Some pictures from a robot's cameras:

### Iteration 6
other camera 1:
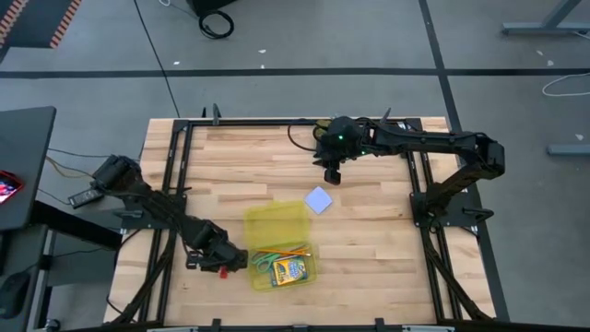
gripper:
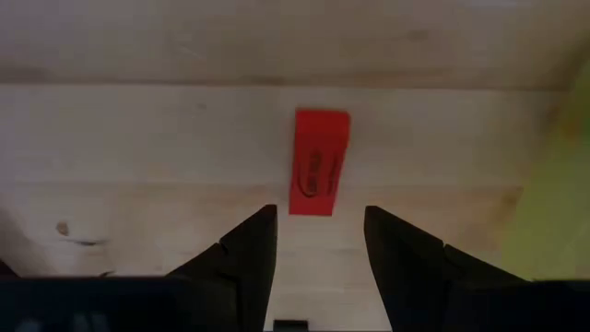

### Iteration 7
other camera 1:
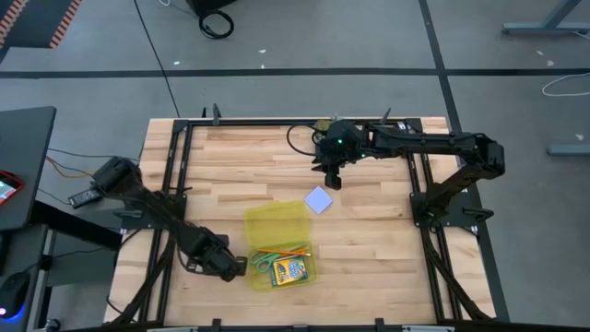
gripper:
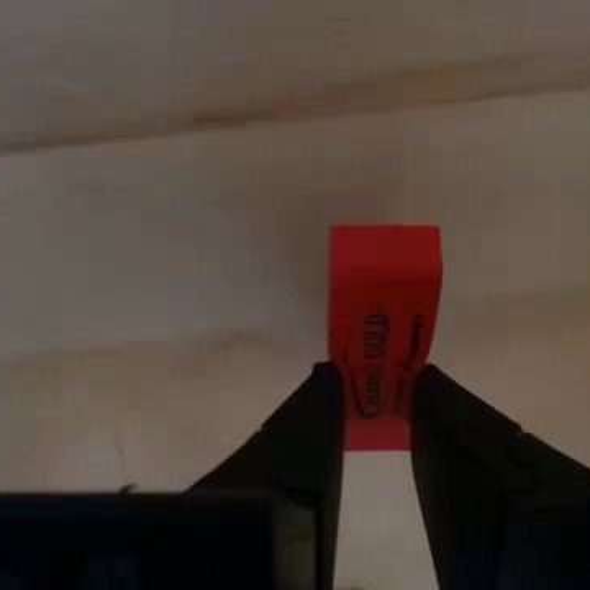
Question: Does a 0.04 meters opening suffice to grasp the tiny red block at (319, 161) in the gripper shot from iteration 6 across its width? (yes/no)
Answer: Yes

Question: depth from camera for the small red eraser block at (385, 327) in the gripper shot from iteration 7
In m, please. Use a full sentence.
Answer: Seen from the camera, the small red eraser block at (385, 327) in the gripper shot from iteration 7 lies at a depth of 0.092 meters.

